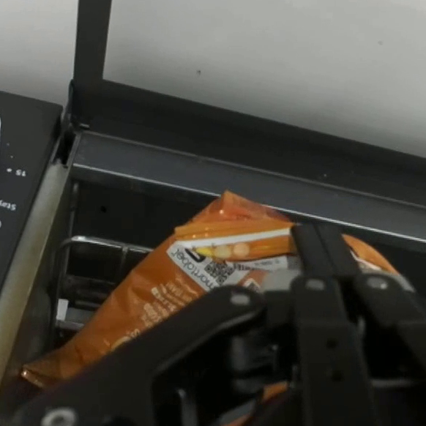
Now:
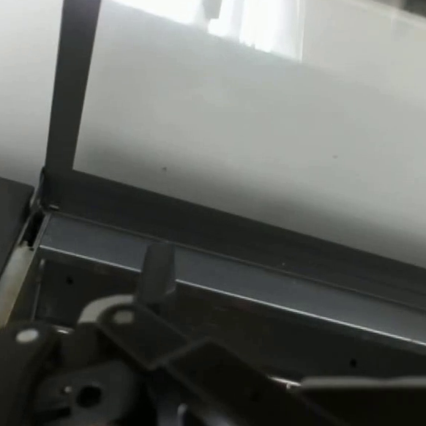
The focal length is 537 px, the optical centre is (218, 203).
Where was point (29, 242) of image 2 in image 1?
[62, 160]
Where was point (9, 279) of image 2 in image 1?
[47, 195]
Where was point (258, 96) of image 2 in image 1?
out of view
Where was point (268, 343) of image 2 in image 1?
hidden
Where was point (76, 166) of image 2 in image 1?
[106, 76]
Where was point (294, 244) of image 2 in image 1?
[336, 152]
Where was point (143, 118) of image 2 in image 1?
[175, 15]
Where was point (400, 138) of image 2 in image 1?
out of view
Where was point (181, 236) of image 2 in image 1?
[218, 149]
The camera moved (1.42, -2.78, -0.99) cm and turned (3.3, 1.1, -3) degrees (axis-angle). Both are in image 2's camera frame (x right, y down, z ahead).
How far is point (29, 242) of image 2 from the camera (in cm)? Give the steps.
In image 1: (62, 160)
Lens distortion: small
Corrected for the turn = (62, 160) rotated by (-3.3, -1.1, 3) degrees = (53, 182)
Parallax in y = 182 - 242 = -60 px
Pixels from centre = 182 - 203 = -21 px
Depth = (focal length · move down - pixels from centre · move ahead) / parallax = (537 · (-2.78) - (-21) · (-0.99)) / (-60) = (-1492.86 - 20.79) / (-60) = -1513.65 / (-60) = 25.2 cm
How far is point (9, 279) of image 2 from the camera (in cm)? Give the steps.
In image 1: (47, 195)
Lens distortion: small
Corrected for the turn = (47, 195) rotated by (-3.3, -1.1, 3) degrees = (35, 217)
Parallax in y = 217 - 279 = -62 px
Pixels from centre = 217 - 203 = 14 px
Depth = (focal length · move down - pixels from centre · move ahead) / parallax = (537 · (-2.78) - 14 · (-0.99)) / (-62) = (-1492.86 - (-13.86)) / (-62) = -1479 / (-62) = 23.9 cm
